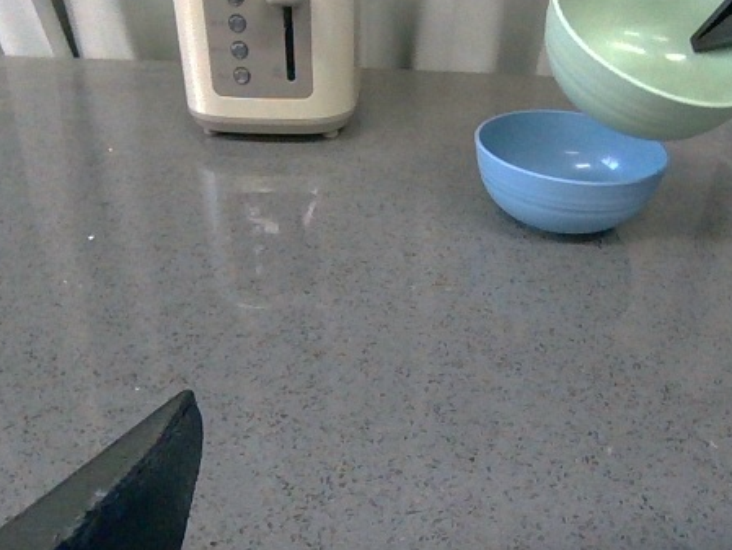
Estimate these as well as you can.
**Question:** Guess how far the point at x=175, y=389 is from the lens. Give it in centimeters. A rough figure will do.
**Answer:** 32 cm.

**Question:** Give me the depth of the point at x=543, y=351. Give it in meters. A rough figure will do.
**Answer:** 0.34 m.

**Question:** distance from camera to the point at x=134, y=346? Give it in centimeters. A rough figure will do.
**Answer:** 34 cm.

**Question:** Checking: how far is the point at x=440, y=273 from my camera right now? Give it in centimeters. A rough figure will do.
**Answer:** 41 cm.

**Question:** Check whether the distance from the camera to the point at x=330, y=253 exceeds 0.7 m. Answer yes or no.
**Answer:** No.

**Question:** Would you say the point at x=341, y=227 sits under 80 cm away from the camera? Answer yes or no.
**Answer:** Yes.

